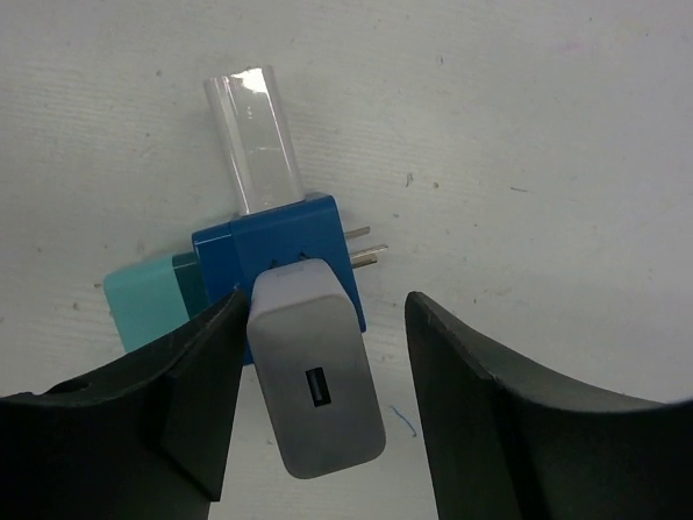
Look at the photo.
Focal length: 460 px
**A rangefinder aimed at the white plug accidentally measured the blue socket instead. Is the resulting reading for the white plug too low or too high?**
too high

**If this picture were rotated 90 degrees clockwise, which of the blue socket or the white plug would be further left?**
the white plug

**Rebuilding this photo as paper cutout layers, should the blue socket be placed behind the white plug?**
yes

